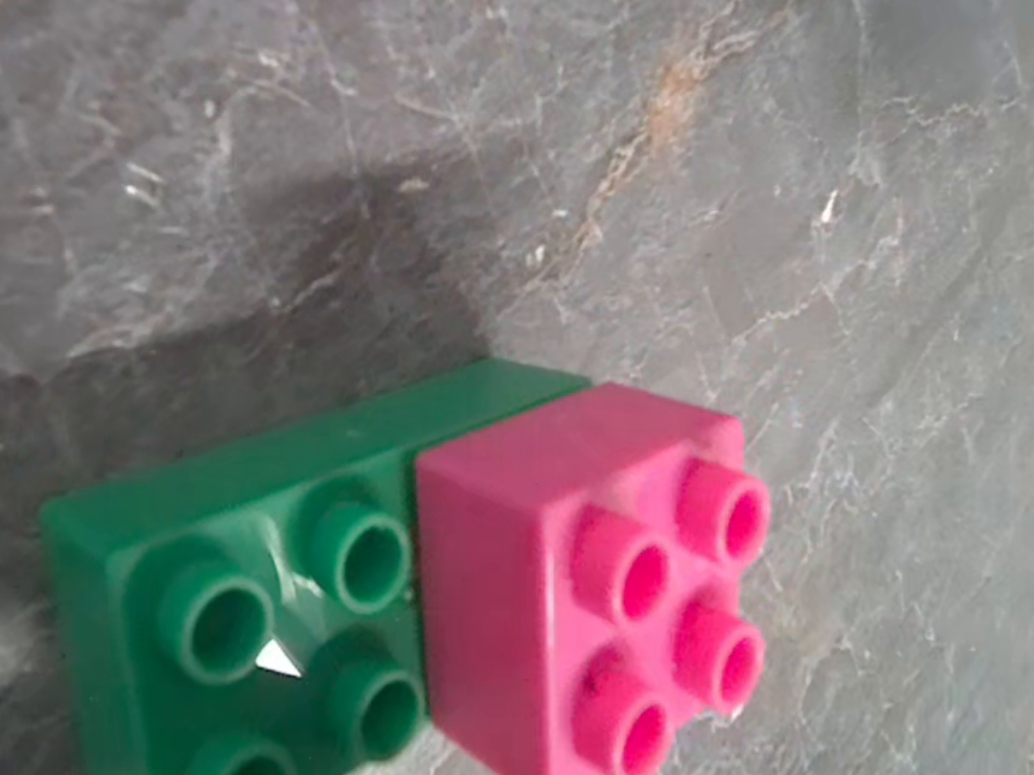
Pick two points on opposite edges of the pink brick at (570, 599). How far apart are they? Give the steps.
Actual size ≈ 3.5 cm
Endpoints: (423, 599), (739, 599)
Apparent size = 739 - 423 = 316 px
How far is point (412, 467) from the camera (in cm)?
10.0
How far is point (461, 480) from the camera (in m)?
0.093
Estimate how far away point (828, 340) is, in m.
0.195
